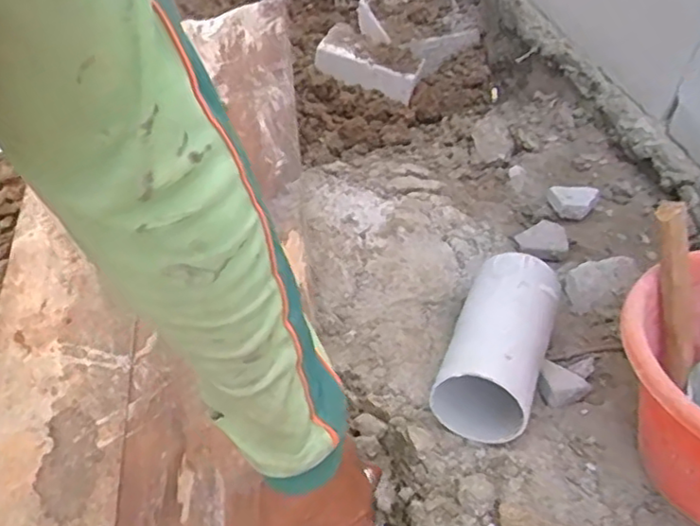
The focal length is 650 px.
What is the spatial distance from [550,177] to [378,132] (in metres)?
0.35

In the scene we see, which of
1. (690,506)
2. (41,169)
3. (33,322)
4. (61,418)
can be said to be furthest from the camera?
(33,322)

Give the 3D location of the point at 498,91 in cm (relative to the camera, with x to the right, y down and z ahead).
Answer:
(29.1, -33.6, 126.7)

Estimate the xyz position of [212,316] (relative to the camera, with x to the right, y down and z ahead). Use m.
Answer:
(-0.071, 0.028, 0.334)

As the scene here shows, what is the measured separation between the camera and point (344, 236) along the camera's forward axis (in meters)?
0.79

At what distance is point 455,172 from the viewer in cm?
94.3

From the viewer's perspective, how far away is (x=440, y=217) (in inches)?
32.30

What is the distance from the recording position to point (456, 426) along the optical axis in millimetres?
616

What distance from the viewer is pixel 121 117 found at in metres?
0.26

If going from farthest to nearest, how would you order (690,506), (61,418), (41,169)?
(61,418) > (690,506) > (41,169)

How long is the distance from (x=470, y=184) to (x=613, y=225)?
198mm

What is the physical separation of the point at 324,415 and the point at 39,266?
51.9 centimetres

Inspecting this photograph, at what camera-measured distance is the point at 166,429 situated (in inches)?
24.77

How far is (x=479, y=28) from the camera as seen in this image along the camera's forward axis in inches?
50.74

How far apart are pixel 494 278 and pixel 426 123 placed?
603mm

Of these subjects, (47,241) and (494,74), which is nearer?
(47,241)

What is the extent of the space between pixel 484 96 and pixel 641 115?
0.40 m

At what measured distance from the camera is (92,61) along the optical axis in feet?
0.79

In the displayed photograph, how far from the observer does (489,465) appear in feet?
1.96

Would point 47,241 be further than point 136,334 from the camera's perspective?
Yes

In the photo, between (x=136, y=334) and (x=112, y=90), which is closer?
(x=112, y=90)

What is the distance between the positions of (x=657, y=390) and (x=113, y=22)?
438mm

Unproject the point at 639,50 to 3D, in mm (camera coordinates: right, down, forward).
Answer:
(458, -335, 1023)
